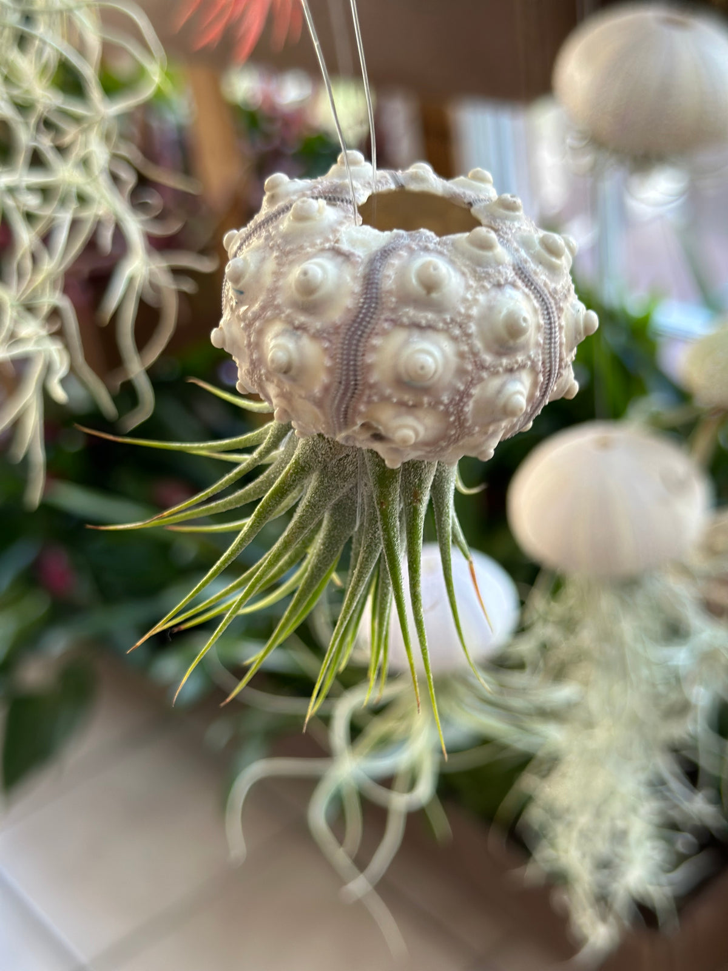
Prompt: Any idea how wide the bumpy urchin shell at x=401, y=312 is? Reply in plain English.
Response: Approximately 55 millimetres.

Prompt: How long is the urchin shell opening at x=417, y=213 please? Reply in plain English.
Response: Probably 20 millimetres.

